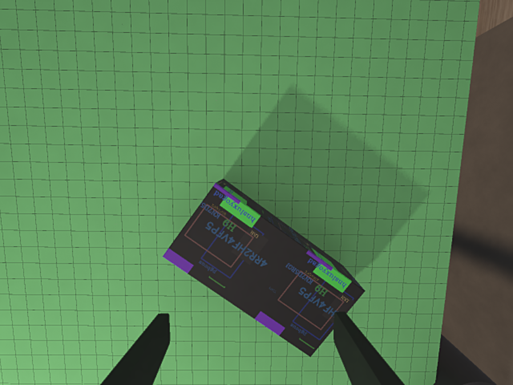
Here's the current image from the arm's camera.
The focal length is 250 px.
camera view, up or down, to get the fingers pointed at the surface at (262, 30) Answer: Up
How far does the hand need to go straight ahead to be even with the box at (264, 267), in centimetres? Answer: 9.2 centimetres
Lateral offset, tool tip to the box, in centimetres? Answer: Right by 1.0 centimetres
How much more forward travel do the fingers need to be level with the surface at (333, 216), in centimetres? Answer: 14.8 centimetres
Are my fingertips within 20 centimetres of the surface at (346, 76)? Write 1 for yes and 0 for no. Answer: 0
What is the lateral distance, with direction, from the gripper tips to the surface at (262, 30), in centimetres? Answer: Right by 1.1 centimetres
